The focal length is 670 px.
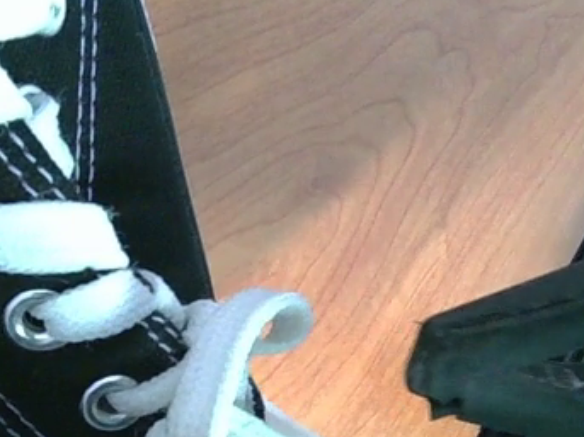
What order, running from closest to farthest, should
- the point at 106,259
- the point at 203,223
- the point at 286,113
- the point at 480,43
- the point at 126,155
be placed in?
the point at 106,259
the point at 126,155
the point at 203,223
the point at 286,113
the point at 480,43

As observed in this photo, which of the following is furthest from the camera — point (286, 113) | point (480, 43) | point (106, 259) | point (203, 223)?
point (480, 43)

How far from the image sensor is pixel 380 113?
23.5cm

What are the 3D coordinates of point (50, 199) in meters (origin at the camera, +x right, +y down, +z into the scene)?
(-0.030, -0.002, 0.081)

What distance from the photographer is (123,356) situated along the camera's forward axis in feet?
0.300

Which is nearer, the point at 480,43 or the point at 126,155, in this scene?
the point at 126,155

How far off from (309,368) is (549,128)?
238 millimetres

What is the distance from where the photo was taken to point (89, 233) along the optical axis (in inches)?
3.28

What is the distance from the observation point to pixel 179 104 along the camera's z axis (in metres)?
0.160

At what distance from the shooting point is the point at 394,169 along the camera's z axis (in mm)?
241

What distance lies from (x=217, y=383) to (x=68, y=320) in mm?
21

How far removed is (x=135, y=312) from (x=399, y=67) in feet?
0.596

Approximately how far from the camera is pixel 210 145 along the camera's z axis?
0.168m

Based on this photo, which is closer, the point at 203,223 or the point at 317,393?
the point at 203,223

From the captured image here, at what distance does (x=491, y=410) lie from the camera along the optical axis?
0.118 meters

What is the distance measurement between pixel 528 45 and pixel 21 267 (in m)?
0.326

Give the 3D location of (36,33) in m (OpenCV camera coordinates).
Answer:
(-0.037, -0.027, 0.094)

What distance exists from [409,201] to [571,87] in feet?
0.675

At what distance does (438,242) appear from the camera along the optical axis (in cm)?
26.5

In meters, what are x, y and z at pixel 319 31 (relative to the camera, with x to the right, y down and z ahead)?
(0.008, -0.056, 0.209)

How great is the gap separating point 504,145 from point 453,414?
8.91 inches

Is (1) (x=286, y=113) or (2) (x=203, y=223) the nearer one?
(2) (x=203, y=223)

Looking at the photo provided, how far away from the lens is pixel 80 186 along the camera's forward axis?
0.348 ft
